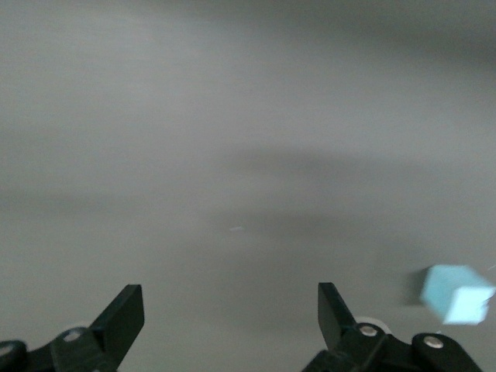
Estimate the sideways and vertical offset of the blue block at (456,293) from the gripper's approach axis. In the gripper's own frame, pointing the fingers straight at the blue block at (456,293) calls for a shift of 0.306 metres right and 0.109 metres down.
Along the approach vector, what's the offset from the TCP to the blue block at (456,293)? The forward distance from the fingertips along the gripper's pointing direction to the blue block at (456,293) is 0.254 metres.
